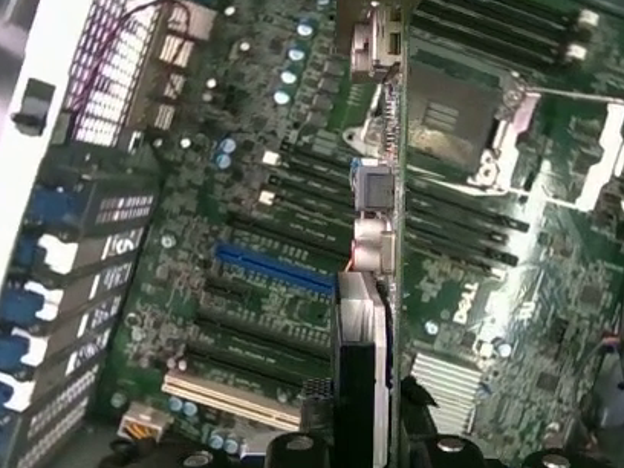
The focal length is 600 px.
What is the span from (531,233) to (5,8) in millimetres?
345

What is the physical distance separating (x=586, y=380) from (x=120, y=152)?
30.3cm

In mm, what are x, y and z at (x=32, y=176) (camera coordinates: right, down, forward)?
(-95, -20, 207)

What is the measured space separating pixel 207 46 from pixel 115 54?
8.3 cm

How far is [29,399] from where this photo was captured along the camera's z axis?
263mm

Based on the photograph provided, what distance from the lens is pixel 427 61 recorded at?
0.348m

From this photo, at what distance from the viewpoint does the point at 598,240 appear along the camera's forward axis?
0.355 m

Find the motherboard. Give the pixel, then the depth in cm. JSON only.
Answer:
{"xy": [520, 283], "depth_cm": 35.7}

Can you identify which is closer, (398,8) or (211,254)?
(398,8)

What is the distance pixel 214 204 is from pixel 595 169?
0.211m

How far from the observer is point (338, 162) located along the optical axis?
350 mm

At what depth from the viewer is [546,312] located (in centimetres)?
35.9

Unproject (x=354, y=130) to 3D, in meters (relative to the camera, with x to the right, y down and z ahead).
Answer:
(0.025, -0.061, 0.351)

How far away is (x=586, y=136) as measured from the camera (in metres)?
0.350

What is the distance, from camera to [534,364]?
1.186 feet

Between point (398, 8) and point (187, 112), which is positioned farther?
point (187, 112)

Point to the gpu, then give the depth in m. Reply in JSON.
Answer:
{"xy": [367, 300], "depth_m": 0.138}

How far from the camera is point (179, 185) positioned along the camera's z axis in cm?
35.7

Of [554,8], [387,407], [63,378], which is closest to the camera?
[387,407]
